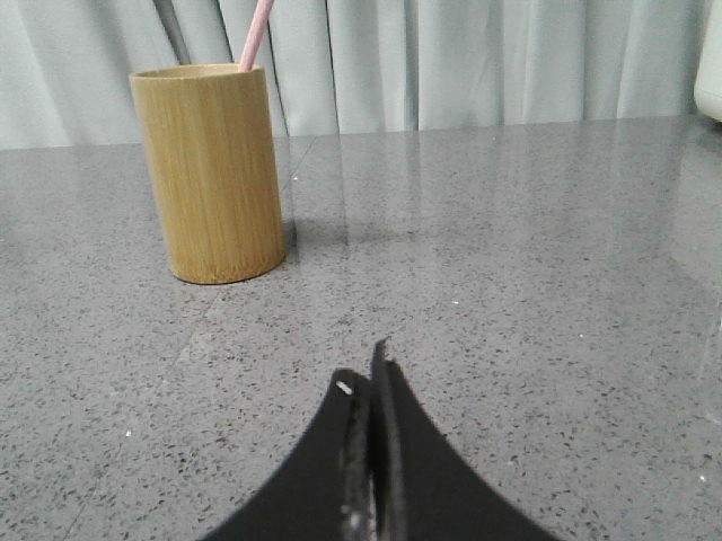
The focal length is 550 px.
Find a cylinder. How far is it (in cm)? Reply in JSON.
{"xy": [211, 173], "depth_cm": 33.4}
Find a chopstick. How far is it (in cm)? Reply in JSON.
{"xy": [256, 34], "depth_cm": 32.5}
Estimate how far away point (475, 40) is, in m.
0.704
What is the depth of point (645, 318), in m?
0.297
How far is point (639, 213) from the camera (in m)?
0.430
